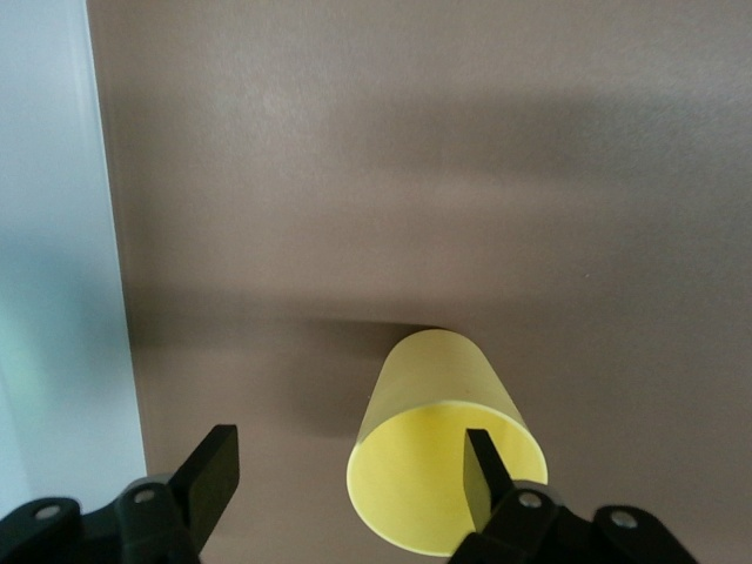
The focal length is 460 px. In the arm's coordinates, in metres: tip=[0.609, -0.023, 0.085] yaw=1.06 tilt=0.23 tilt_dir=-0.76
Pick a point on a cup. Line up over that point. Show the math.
Cup: at (435, 469)
Spot straight below the gripper: (355, 433)
Offset right in the picture ≈ 0.034 m
Offset up in the picture ≈ -0.048 m
Picture right, in the arm's axes = (cos(yaw), sin(yaw)) = (cos(1.06), sin(1.06)) = (0.489, 0.872)
Picture up, in the arm's axes = (-sin(yaw), cos(yaw)) = (-0.872, 0.489)
Move = offset right · picture right + offset up · picture up = 0.034 · (0.489, 0.872) + (-0.048) · (-0.872, 0.489) = (0.058, 0.006) m
Target = tip + move = (0.609, -0.023) + (0.058, 0.006) = (0.667, -0.017) m
Length of the move = √(0.058² + 0.006²) = 0.058 m
Lined up to begin with (within 0.02 m)? 0.058 ≥ 0.02, so no
